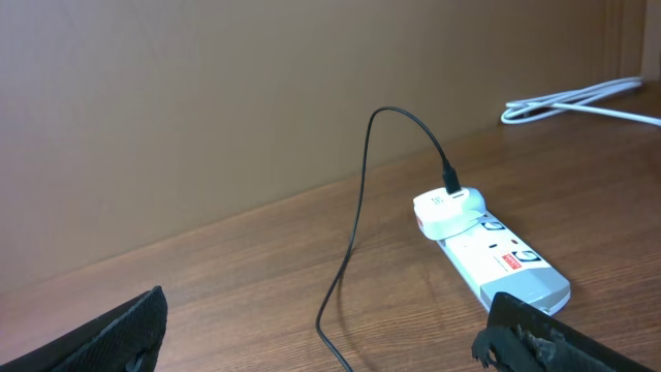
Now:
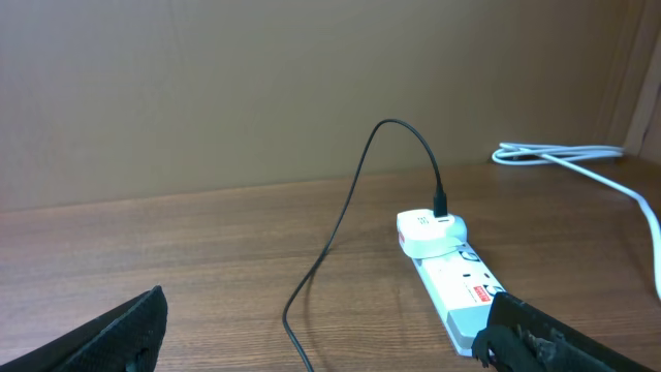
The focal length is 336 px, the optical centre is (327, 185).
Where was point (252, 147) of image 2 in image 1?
[261, 166]
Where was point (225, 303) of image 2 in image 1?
[262, 322]
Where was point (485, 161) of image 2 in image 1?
[496, 125]
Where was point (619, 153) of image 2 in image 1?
[637, 83]
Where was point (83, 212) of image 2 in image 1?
[119, 263]
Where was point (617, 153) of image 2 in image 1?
[635, 83]
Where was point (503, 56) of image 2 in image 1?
[487, 15]
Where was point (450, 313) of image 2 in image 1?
[483, 288]
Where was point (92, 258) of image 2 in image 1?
hidden
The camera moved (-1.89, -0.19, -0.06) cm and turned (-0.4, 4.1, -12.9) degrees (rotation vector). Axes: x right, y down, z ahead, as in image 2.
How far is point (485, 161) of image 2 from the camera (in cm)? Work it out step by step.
Match in image 1: (496, 125)
Lens distortion: small
Without the rotation = (496, 125) rotated by (0.4, -4.1, 12.9) degrees = (476, 160)
Parallax in x = 476 - 485 = -9 px, too small to triangulate
Depth by eye ~ 62.3 cm
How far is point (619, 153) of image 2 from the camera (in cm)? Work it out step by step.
Match in image 1: (637, 83)
Lens distortion: small
Without the rotation = (637, 83) rotated by (0.4, -4.1, 12.9) degrees = (610, 152)
Parallax in x = 610 - 619 = -9 px, too small to triangulate
Depth by eye ~ 56.9 cm
